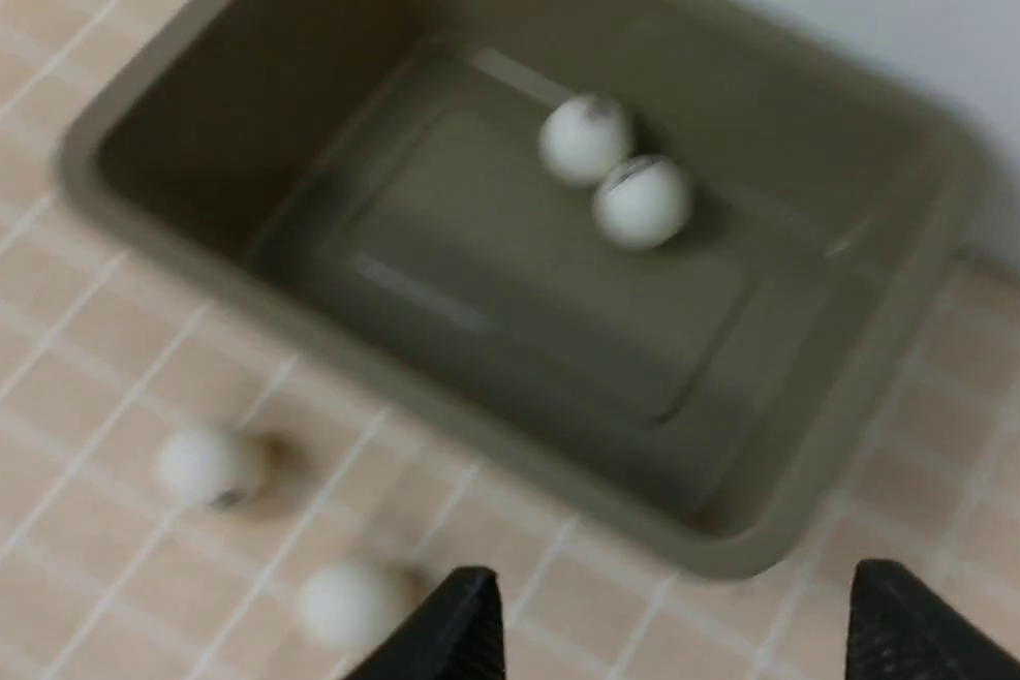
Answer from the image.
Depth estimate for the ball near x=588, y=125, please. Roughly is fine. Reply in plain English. The z-distance from the camera to the ball near x=588, y=125 is 43 centimetres.
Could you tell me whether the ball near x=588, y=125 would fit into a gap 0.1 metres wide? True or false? True.
